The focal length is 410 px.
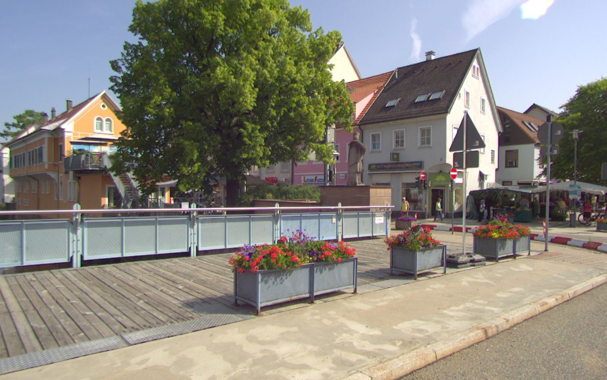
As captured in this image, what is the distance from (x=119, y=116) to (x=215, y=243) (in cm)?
1261

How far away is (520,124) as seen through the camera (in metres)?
40.3

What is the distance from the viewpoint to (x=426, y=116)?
30.9 m

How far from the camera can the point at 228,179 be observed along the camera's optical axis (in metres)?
19.2

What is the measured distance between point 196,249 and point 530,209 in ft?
86.8

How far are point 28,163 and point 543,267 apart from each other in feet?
177

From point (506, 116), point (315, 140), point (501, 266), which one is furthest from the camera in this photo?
point (506, 116)

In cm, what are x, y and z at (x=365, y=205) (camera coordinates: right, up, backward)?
(201, -49, -1330)

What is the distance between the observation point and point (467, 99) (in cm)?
3315

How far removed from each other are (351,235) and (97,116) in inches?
1547

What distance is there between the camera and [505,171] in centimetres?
4146

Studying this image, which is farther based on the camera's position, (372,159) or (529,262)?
(372,159)

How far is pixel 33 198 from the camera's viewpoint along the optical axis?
5036cm

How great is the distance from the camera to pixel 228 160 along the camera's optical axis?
770 inches

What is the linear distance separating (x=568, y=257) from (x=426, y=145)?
2239 centimetres

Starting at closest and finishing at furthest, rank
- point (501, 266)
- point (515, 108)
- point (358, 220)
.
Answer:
point (501, 266)
point (358, 220)
point (515, 108)

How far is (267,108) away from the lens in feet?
61.6

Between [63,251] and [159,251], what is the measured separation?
1.72 metres

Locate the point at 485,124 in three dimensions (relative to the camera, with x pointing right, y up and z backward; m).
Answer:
(15.66, 5.42, -35.89)

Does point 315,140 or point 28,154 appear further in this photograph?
point 28,154

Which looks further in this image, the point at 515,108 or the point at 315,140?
the point at 515,108

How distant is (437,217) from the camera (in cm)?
3108

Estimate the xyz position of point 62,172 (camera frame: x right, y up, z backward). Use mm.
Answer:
(-24295, 1714, -40025)
